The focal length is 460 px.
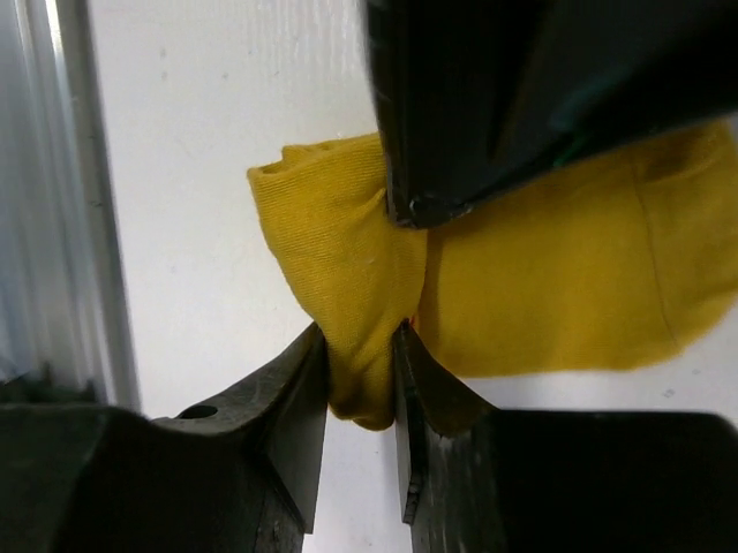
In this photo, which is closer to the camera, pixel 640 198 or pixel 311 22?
pixel 640 198

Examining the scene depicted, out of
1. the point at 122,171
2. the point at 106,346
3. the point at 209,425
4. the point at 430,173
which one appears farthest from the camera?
the point at 106,346

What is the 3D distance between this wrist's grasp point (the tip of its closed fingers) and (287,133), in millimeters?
74

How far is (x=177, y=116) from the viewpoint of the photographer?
0.567 ft

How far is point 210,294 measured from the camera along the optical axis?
189mm

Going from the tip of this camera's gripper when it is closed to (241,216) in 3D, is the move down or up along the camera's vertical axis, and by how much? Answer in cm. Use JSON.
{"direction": "up", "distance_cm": 4.1}

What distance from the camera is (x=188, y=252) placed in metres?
0.187

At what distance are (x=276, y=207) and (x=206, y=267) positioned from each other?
0.270ft

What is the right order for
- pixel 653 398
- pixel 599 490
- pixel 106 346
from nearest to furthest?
pixel 599 490 < pixel 653 398 < pixel 106 346

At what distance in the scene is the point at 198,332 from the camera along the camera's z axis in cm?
19.6

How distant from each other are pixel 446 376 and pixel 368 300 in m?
0.036

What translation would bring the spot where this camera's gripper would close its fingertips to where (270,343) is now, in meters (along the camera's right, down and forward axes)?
(-0.039, 0.010, 0.035)

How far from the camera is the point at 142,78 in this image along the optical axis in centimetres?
17.4

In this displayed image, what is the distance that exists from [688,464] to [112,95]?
215 mm

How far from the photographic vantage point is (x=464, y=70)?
0.065 metres

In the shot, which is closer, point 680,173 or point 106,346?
point 680,173

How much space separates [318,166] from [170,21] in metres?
0.102

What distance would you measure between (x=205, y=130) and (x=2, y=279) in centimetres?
14.8

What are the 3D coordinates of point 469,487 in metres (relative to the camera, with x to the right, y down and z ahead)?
(0.008, 0.020, 0.042)

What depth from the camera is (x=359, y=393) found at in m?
0.135

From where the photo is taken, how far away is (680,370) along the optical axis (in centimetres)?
13.6

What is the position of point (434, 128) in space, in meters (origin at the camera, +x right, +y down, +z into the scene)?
(0.010, -0.025, 0.078)

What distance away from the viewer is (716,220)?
0.120 m

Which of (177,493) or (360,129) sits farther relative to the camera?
(360,129)

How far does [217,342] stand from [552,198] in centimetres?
14.4

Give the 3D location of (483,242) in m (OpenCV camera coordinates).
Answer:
(0.033, -0.010, 0.141)

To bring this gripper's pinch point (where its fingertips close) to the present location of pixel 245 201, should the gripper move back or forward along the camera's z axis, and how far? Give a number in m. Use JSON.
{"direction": "forward", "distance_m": 0.023}
